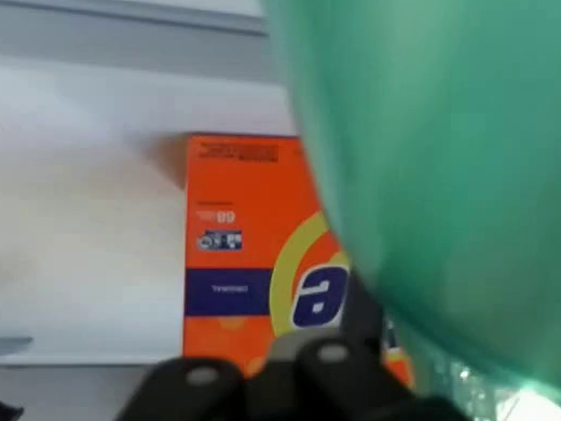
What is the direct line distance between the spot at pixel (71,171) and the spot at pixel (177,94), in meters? 0.136 m.
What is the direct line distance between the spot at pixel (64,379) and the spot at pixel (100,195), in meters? 0.831 m.
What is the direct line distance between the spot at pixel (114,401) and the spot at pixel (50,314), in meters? 0.463 m.
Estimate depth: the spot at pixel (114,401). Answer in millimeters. 1349 mm.
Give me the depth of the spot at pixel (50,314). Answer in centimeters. 92.9 cm.
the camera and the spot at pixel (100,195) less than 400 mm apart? No.
